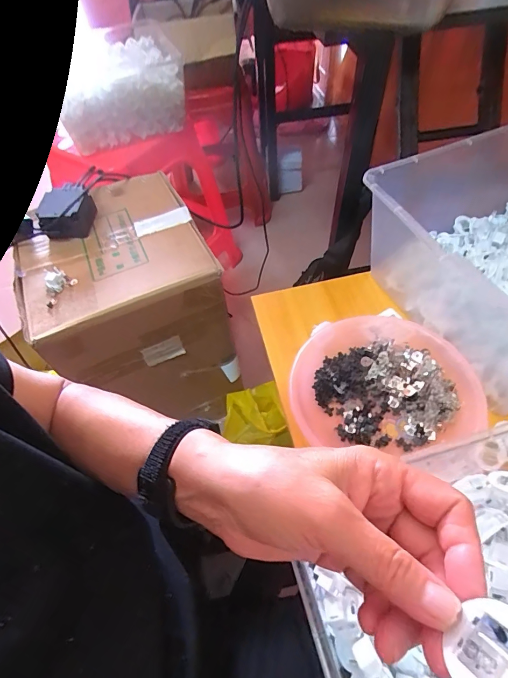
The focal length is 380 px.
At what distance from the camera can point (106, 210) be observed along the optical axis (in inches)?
27.29

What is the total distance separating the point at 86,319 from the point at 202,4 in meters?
0.971

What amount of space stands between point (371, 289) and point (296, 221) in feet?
3.077

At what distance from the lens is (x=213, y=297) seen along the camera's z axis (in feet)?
1.999

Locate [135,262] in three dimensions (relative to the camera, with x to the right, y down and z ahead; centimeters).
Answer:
(-18.9, -12.2, 60.3)

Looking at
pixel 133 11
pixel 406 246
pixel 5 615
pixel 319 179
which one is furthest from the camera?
pixel 319 179

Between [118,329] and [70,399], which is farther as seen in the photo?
[118,329]

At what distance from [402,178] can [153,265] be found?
378mm

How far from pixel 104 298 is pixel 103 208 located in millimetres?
228

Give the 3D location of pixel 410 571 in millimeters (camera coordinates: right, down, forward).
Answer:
(65, 96, 156)

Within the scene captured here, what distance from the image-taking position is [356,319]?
1.521 feet

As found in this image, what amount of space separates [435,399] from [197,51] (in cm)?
101.1

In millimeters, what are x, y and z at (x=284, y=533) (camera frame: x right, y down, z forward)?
(14, 87, 168)

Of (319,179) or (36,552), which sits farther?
(319,179)

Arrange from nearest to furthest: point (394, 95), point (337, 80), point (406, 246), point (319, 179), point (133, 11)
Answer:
1. point (406, 246)
2. point (394, 95)
3. point (133, 11)
4. point (319, 179)
5. point (337, 80)

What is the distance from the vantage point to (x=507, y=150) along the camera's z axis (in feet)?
1.637

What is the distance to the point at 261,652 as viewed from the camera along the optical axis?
0.377 meters

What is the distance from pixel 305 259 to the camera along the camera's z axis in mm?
1342

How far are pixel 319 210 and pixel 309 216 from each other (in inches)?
1.62

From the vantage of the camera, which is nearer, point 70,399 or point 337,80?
point 70,399

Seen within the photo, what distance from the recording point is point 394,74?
50.6cm

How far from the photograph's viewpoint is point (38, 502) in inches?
9.34

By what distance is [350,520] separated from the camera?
163mm
